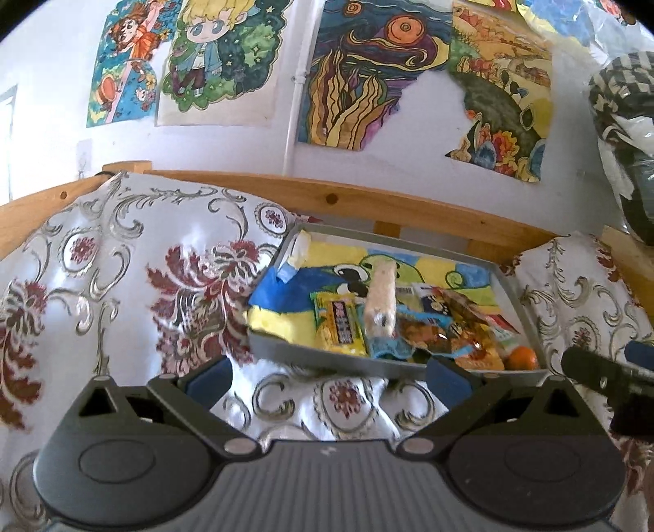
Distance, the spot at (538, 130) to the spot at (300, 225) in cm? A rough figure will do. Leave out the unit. 55
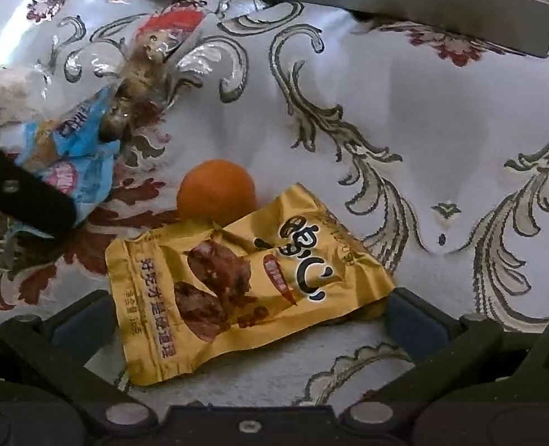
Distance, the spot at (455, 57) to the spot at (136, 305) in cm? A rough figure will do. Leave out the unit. 19
